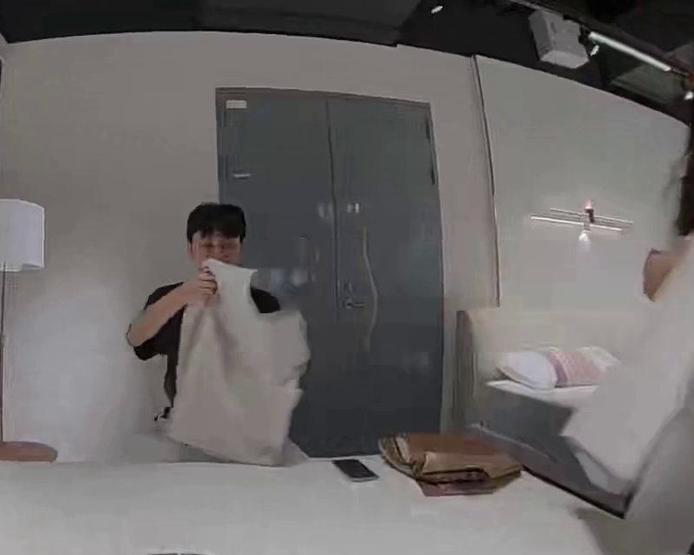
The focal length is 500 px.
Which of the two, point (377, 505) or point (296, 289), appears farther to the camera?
point (296, 289)

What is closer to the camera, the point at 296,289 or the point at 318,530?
the point at 318,530

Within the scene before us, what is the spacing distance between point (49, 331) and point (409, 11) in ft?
9.794

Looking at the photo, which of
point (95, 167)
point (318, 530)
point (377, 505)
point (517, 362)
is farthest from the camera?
point (517, 362)

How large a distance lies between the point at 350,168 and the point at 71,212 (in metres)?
1.741

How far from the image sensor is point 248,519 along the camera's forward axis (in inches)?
34.23

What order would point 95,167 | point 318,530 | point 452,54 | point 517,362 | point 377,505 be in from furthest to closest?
1. point 452,54
2. point 517,362
3. point 95,167
4. point 377,505
5. point 318,530

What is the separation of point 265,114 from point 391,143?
2.751 feet

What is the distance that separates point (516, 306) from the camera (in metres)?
3.493

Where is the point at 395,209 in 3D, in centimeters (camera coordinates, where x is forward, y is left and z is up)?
(325.2, -32.3, 43.6)

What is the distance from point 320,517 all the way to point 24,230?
1774 millimetres

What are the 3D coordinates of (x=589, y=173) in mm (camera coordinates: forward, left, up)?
(3844, -2029, 877)

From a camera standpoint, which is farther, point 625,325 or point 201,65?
point 625,325

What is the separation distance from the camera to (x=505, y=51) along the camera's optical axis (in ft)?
12.164

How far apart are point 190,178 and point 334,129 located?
38.52 inches

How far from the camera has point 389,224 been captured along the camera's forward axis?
323.0 centimetres

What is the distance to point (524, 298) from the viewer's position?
11.580 feet

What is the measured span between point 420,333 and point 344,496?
89.51 inches

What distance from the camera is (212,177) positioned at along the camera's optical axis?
2871mm

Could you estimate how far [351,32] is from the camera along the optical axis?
318.7 centimetres

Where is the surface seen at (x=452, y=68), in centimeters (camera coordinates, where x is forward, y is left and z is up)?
(350.1, -84.7, 151.8)

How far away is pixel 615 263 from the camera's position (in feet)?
12.629

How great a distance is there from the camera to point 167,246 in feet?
8.997
